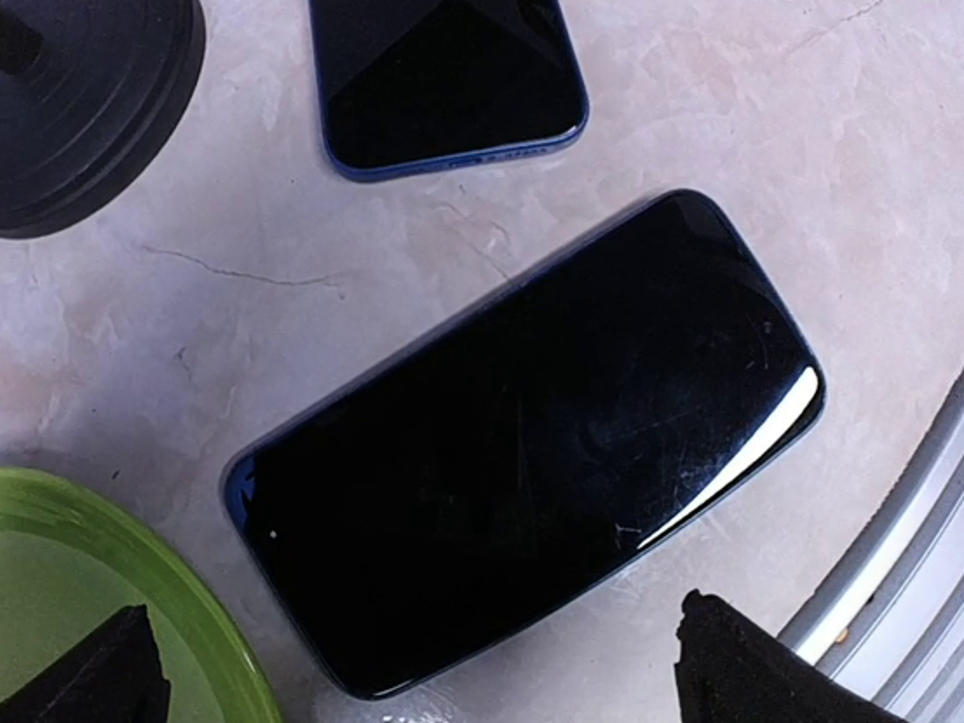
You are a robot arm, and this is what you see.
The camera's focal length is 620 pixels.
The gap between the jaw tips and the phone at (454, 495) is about 5.0 cm.
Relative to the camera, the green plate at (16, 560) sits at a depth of 14.9 cm.
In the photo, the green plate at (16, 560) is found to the left of the gripper.
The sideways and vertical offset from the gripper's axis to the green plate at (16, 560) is 11.8 cm to the left and 3.7 cm down.
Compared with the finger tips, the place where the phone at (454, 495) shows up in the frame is higher.
